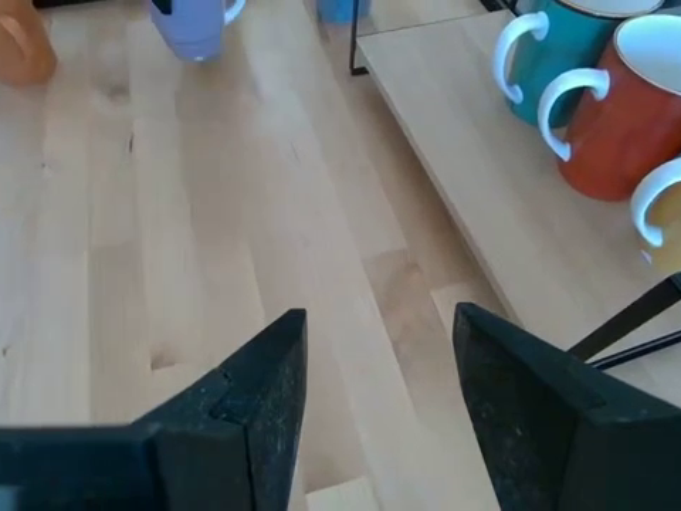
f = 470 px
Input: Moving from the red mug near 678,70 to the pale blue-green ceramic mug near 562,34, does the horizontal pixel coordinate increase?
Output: no
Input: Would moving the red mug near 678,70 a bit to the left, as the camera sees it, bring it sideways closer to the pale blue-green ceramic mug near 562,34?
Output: yes
